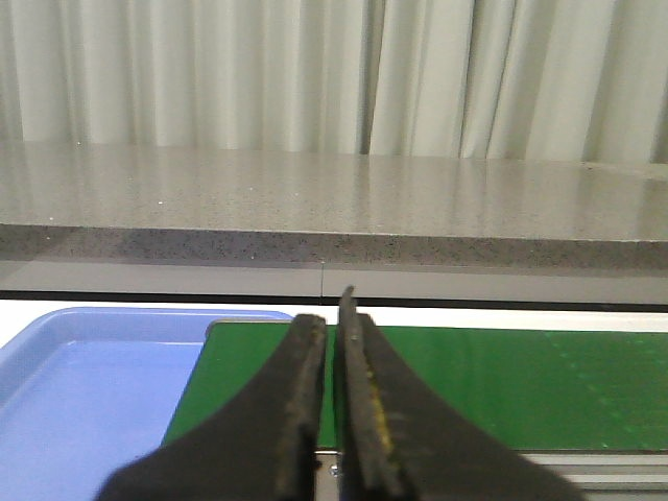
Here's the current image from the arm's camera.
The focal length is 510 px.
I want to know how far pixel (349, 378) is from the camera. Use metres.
About 0.089 m from the camera.
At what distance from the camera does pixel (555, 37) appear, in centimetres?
Estimated at 115.9 cm.
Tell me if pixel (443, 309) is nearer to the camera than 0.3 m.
No
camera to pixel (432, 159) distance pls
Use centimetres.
Somewhere near 117.3 cm.
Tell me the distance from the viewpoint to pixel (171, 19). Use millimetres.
Pixel (171, 19) sits about 1094 mm away.
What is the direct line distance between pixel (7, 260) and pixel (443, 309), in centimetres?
approx 52.6 cm
